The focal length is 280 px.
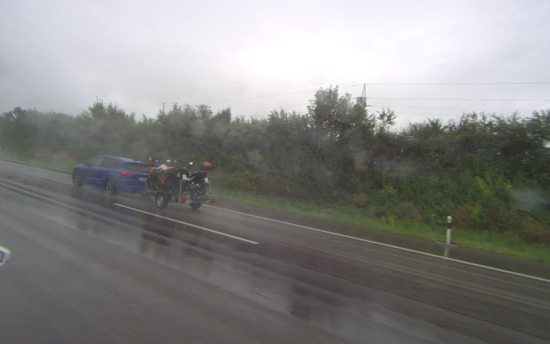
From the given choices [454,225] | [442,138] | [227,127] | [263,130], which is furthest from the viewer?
[227,127]

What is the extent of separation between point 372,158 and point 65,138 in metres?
43.1

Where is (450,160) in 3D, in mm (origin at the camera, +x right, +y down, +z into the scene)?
(10917, -1140, 17707)

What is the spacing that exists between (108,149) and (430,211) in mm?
32811

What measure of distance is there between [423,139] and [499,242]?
8.46m

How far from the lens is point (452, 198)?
1475cm

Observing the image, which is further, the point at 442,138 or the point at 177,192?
the point at 442,138

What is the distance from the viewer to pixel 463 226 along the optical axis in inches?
537

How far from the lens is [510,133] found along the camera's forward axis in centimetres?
1643

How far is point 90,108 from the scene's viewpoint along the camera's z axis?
131ft

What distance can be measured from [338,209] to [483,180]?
803cm

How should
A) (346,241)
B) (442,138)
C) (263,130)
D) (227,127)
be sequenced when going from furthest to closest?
(227,127) → (263,130) → (442,138) → (346,241)

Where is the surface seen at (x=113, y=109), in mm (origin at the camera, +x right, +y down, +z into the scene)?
(-20478, -8422, 35536)

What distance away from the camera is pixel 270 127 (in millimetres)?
24341

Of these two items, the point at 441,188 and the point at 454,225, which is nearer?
the point at 454,225

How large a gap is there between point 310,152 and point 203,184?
14.5 meters

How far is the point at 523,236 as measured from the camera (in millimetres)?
12481

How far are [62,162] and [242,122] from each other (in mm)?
22739

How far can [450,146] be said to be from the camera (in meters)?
17.5

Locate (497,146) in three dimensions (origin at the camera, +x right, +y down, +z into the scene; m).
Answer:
(12.98, -1.85, 16.60)

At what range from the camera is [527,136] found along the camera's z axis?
15830 mm

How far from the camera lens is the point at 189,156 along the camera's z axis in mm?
26462

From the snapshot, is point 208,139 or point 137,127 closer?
point 208,139
